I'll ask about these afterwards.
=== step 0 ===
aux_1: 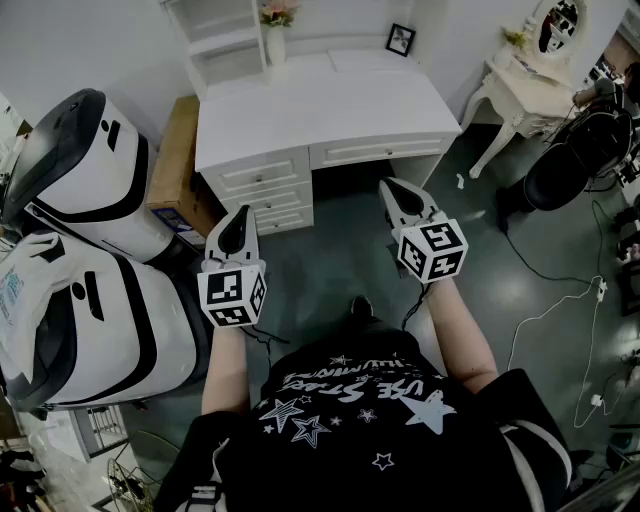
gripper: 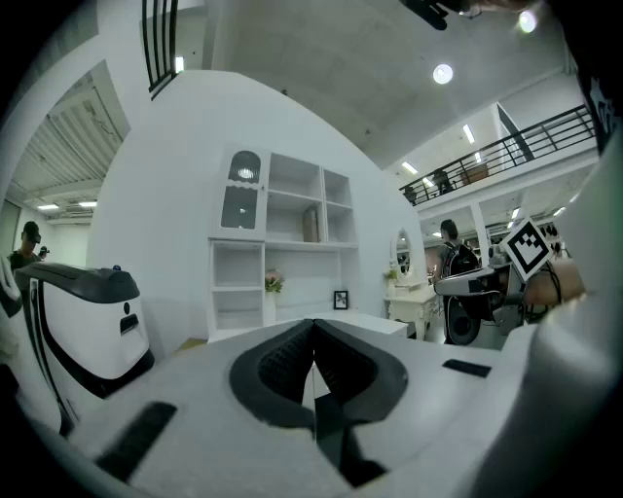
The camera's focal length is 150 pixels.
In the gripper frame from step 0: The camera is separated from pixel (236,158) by 77.1 centimetres.
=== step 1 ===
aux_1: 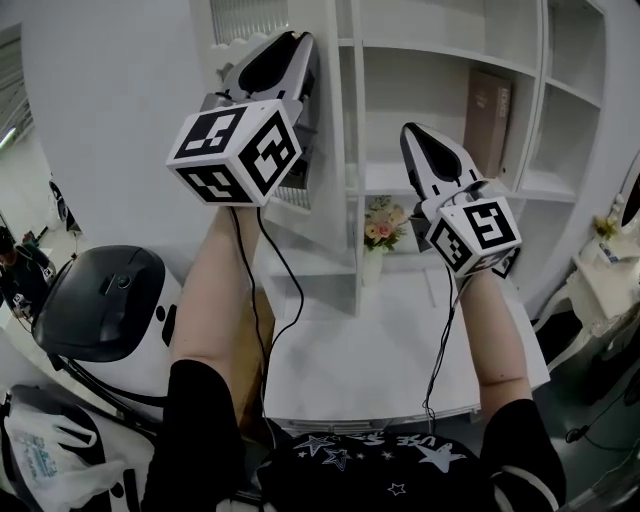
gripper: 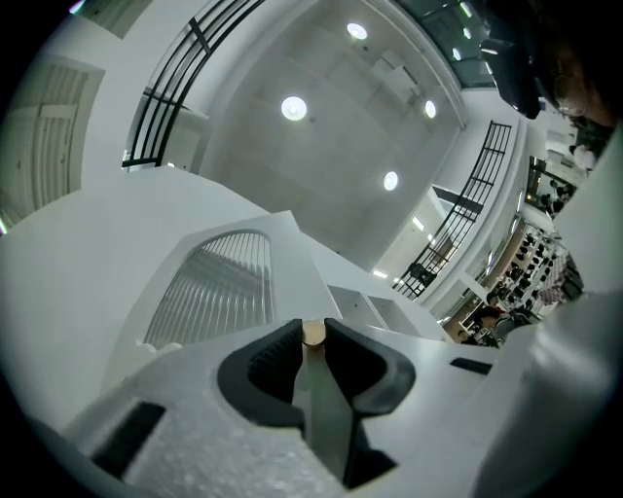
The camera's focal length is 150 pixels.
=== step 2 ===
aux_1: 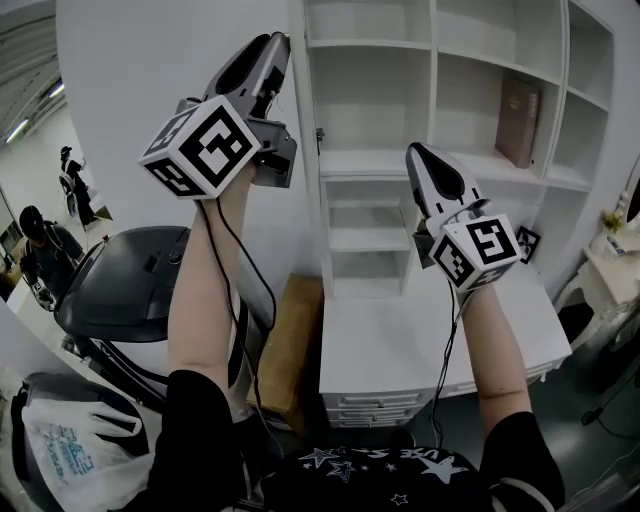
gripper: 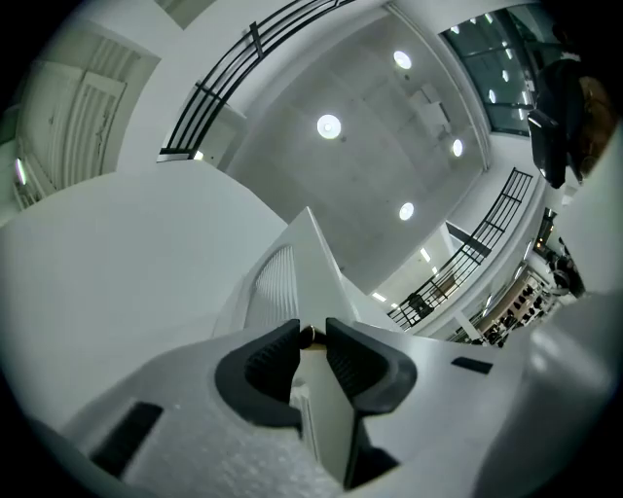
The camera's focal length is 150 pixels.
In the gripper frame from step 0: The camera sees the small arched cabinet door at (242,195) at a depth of 76.2 centimetres.
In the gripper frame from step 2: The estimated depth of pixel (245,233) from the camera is 108.2 centimetres.
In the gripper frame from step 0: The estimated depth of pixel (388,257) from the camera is 166.3 centimetres.
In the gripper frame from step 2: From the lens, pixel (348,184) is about 432.8 centimetres away.
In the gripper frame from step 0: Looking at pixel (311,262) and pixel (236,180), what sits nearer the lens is pixel (236,180).
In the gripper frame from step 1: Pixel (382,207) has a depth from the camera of 501.5 centimetres.
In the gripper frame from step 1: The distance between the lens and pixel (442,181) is 396.5 centimetres.
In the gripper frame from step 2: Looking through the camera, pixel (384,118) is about 324.8 centimetres away.
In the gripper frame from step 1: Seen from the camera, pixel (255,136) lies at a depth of 322.2 centimetres.
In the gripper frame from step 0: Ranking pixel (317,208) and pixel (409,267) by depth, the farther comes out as pixel (409,267).
